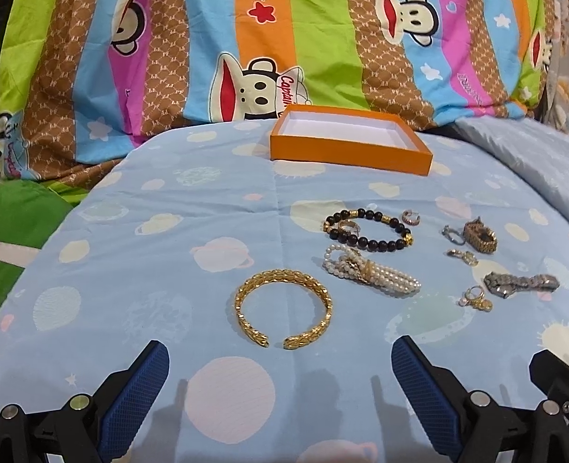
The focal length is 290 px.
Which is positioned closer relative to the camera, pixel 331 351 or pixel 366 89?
pixel 331 351

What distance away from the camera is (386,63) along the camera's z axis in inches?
22.42

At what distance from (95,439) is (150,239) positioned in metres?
0.197

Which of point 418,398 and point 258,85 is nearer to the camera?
point 418,398

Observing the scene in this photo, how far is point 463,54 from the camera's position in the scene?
603mm

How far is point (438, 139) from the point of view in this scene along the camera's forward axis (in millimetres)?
486

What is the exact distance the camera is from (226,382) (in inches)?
5.25

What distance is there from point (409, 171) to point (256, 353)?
0.947 ft

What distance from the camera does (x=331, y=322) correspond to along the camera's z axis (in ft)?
0.540

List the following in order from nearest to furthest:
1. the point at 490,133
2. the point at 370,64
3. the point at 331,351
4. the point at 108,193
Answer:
1. the point at 331,351
2. the point at 108,193
3. the point at 490,133
4. the point at 370,64

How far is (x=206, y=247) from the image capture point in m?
0.221

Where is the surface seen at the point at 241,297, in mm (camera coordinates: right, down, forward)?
(-27, 42, 178)

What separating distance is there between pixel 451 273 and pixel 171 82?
2.134ft

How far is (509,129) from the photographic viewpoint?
0.514 metres

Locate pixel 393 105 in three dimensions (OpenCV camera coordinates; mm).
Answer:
(238, -281, 560)

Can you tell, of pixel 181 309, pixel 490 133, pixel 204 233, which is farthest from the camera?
pixel 490 133

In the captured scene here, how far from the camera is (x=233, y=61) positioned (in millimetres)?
516

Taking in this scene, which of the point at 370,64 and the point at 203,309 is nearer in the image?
the point at 203,309

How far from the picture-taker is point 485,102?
588 millimetres

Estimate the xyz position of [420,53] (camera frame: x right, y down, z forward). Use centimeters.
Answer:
(35.6, -47.9, 59.5)

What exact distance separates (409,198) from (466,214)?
68mm

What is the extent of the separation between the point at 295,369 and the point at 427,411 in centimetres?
8.0

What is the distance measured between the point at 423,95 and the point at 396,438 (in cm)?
68.0
